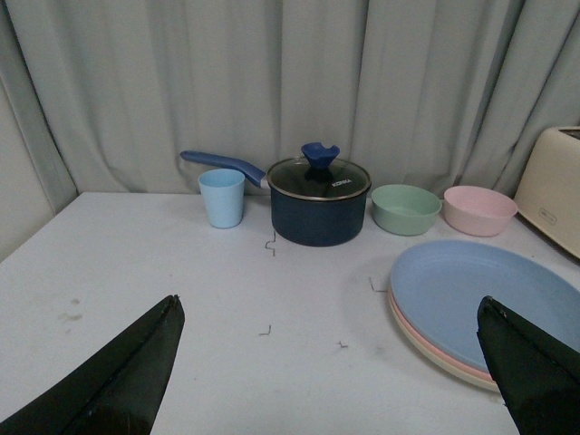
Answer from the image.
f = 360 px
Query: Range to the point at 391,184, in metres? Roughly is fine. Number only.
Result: 0.70
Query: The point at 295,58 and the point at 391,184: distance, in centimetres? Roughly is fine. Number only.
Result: 30
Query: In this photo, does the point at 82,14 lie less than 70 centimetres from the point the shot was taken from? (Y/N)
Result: Y
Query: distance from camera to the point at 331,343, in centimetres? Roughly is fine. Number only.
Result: 41
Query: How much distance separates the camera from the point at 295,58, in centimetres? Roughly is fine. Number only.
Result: 55
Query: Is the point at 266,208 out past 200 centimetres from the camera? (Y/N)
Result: N
